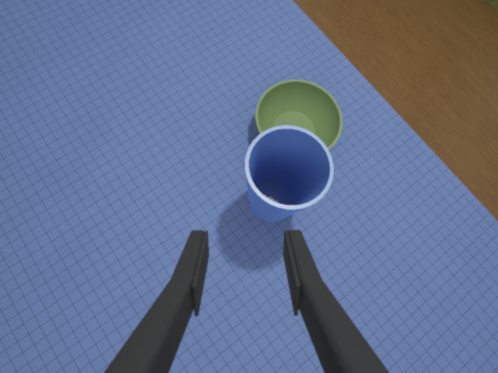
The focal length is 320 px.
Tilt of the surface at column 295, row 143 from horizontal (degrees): 84°
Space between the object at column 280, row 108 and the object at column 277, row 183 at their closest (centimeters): 1.4 cm
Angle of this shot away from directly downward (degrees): 18°
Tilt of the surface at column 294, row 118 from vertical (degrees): 90°
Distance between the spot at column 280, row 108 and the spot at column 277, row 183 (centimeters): 9.8 cm
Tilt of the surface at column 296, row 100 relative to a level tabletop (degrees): 48°
